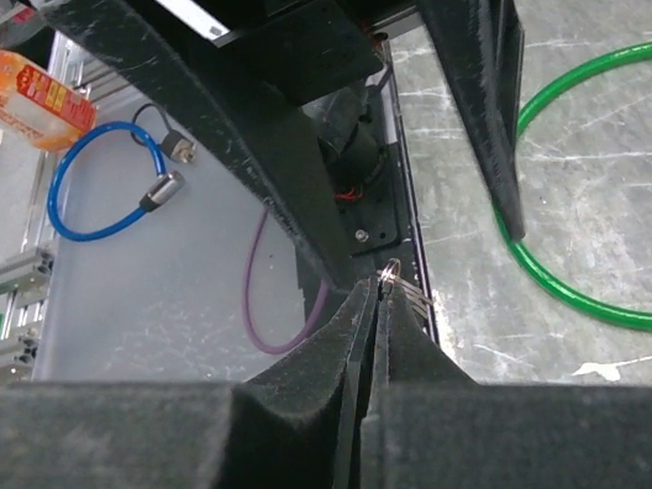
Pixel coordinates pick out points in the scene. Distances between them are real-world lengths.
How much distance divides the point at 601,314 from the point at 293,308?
0.945 feet

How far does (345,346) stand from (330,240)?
3.83 inches

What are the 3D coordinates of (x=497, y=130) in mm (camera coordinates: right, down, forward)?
(48, -32, 146)

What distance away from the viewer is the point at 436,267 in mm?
485

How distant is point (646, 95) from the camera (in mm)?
440

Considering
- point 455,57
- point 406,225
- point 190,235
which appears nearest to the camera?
point 455,57

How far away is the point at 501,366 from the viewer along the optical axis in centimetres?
42.3

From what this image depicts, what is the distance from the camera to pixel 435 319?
467 mm

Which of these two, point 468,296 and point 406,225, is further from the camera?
point 406,225

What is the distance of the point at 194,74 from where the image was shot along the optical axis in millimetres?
155

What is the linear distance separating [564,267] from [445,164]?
0.159 m

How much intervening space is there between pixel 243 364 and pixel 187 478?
1.745 feet

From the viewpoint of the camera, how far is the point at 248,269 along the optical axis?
59.2 centimetres

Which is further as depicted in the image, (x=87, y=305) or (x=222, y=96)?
(x=87, y=305)

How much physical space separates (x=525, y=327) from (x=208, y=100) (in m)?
0.347

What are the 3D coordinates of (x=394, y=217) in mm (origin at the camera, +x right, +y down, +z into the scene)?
(67, -26, 518)

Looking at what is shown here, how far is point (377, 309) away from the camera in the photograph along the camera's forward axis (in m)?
0.118

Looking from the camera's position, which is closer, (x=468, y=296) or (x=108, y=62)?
(x=108, y=62)

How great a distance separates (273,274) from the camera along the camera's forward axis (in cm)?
57.3

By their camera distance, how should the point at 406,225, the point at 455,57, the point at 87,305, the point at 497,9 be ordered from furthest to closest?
the point at 87,305 > the point at 406,225 > the point at 497,9 > the point at 455,57

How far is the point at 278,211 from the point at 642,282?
13.37 inches

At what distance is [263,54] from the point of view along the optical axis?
0.182m

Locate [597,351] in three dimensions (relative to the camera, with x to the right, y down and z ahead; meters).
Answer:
(0.208, 0.083, 0.389)
